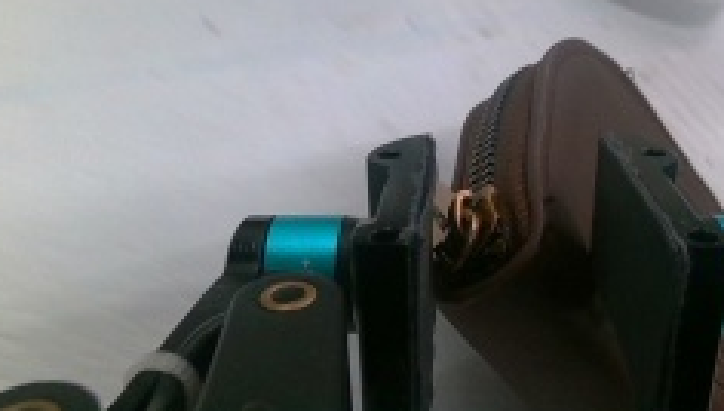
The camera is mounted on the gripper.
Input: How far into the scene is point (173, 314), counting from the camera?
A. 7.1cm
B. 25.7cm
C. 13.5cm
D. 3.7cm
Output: C. 13.5cm
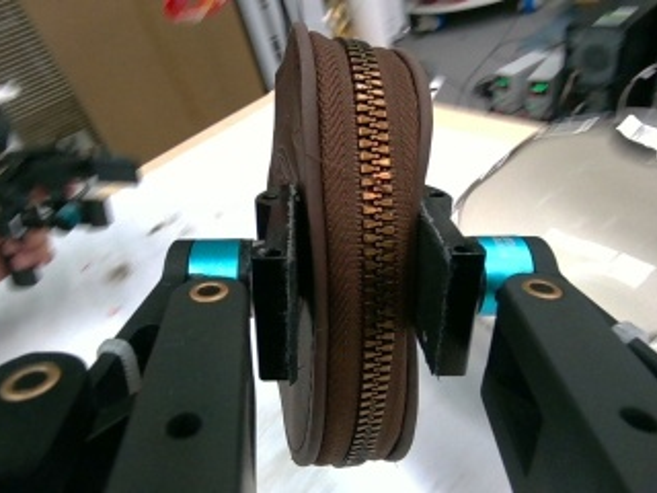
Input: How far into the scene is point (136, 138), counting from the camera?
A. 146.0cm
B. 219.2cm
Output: A. 146.0cm
